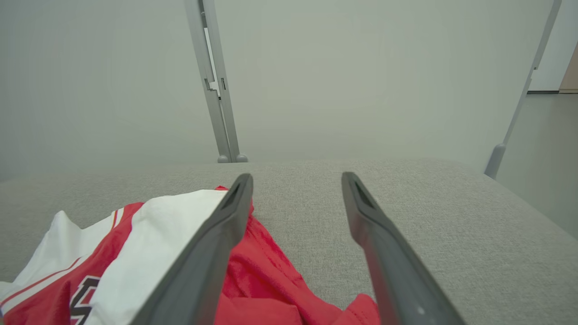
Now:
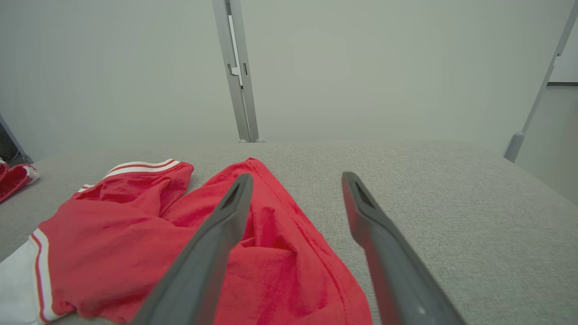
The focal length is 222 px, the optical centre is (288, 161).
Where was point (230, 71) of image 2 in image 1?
[207, 86]
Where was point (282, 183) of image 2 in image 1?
[255, 214]
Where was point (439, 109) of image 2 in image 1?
[421, 122]
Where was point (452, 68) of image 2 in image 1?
[432, 82]
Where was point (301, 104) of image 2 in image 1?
[282, 118]
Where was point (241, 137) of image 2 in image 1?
[221, 153]
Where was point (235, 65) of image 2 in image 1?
[212, 79]
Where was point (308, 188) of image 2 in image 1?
[282, 221]
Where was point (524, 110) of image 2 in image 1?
[504, 122]
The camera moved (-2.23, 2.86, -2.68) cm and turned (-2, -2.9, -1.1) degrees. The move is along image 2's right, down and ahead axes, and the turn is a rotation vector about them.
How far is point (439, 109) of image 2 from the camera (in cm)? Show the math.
Same point in image 1: (421, 122)
Lens distortion: small
Corrected for the turn = (421, 122) rotated by (2, 2.9, 1.1) degrees = (439, 115)
Disparity in y = 115 - 109 = 6 px, too small to triangulate
Depth by eye ~ 72.7 cm
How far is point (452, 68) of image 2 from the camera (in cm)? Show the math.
Same point in image 1: (432, 82)
Lens distortion: small
Corrected for the turn = (432, 82) rotated by (2, 2.9, 1.1) degrees = (452, 73)
Disparity in y = 73 - 68 = 5 px, too small to triangulate
Depth by eye ~ 66.6 cm
